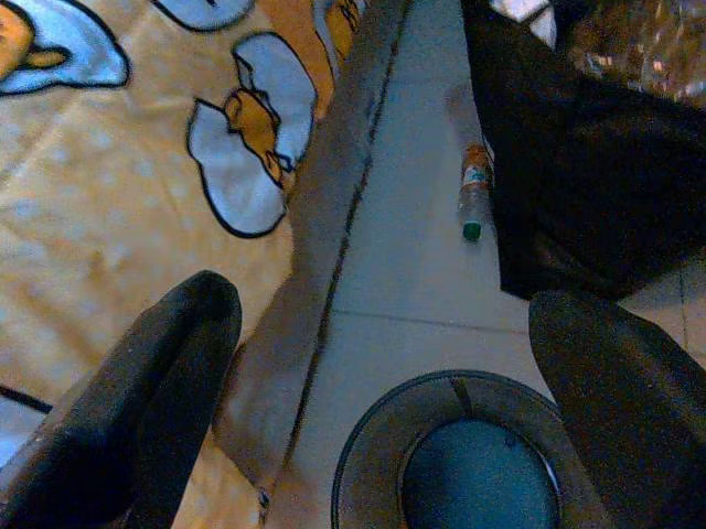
- What depth does the camera see the spot at x=59, y=384 at?
- approximately 271 mm
- Pick the farther one: the spot at x=267, y=287 or the spot at x=656, y=482.
- the spot at x=267, y=287
- What distance is the spot at x=303, y=41 from the camera at?
- approximately 491 mm
